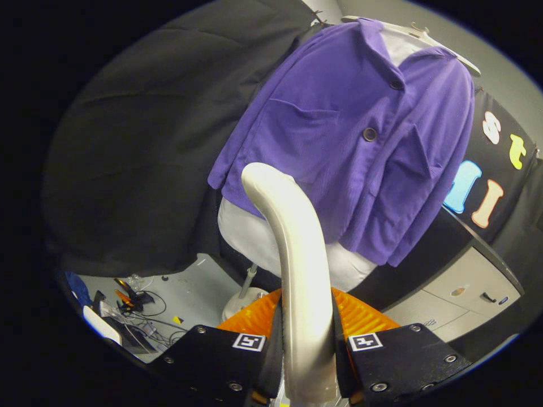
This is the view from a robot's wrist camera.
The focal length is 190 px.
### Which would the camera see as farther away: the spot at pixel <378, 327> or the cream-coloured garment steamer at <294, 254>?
the cream-coloured garment steamer at <294, 254>

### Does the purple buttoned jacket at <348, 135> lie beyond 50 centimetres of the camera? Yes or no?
no

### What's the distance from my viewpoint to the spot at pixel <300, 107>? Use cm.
25.2 centimetres

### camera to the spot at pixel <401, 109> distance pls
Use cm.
18.3 centimetres

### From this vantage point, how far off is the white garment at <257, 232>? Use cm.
31.9 centimetres

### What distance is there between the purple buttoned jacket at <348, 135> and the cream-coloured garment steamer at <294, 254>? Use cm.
20.4 centimetres

